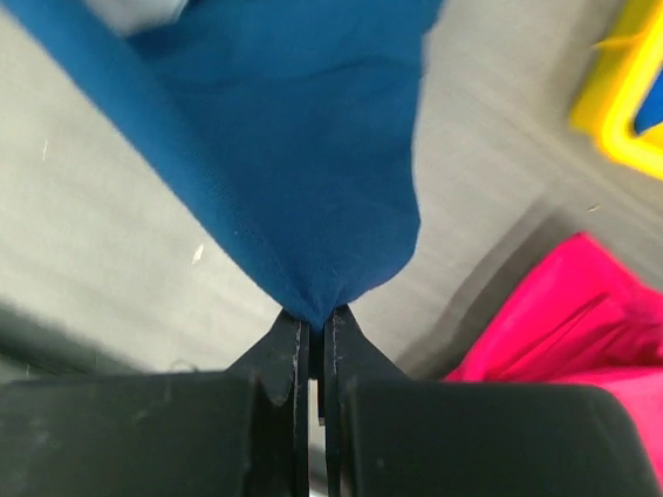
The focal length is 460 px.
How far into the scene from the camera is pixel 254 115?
27.6 centimetres

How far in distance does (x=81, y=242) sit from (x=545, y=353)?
0.309 metres

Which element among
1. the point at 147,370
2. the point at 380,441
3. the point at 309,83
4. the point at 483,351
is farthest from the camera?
the point at 147,370

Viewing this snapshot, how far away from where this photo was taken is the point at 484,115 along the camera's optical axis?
0.301 m

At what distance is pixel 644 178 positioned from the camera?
0.328 m

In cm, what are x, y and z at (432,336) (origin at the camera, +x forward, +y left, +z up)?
(34.8, -7.7, -6.7)

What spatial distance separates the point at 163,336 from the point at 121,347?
31mm

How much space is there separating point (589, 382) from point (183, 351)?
10.39 inches

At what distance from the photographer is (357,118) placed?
285mm

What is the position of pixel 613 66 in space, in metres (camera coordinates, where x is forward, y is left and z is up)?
(0.274, -0.170, 0.110)

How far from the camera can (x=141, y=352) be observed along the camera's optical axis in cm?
32.7

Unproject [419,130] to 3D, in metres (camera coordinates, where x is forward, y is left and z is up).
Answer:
(0.300, -0.058, 0.077)

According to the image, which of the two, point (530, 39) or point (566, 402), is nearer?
point (566, 402)

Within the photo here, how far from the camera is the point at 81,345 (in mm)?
323

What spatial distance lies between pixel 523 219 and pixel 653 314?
0.098m

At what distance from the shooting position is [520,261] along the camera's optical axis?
0.337 metres

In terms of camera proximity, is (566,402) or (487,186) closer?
(566,402)

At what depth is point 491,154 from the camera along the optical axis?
12.18 inches

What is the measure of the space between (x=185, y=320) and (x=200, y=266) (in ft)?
0.140

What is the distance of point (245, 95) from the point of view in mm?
275

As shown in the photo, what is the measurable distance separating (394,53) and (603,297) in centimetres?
19.7

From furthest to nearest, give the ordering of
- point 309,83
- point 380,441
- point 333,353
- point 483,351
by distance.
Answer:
1. point 483,351
2. point 309,83
3. point 333,353
4. point 380,441
